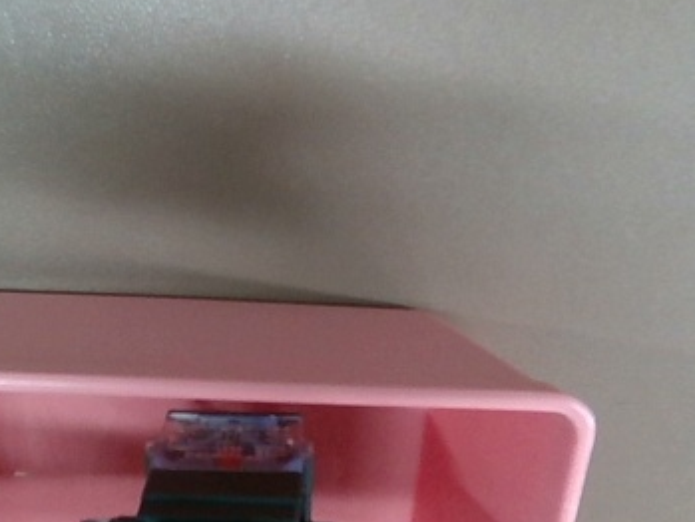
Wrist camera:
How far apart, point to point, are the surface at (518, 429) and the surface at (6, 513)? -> 14 centimetres or so.
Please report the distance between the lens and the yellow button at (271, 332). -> I can't answer that: there isn't a yellow button in the photo.
